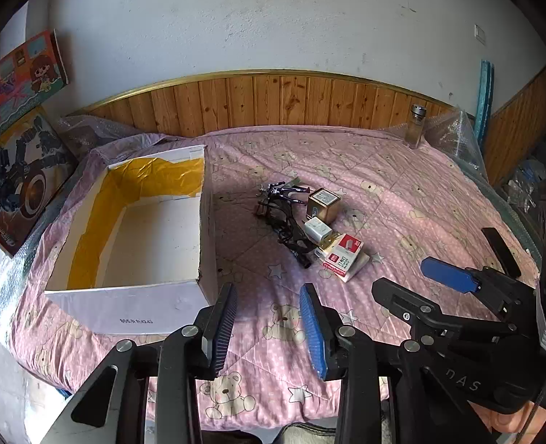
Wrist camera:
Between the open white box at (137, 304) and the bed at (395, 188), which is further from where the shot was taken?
bed
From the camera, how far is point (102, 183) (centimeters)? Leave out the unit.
34.1
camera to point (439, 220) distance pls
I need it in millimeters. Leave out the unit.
425
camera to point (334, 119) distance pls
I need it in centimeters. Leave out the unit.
75.7
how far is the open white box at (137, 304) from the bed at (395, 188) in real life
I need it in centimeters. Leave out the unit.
58.6
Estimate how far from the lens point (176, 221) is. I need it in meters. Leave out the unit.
0.414
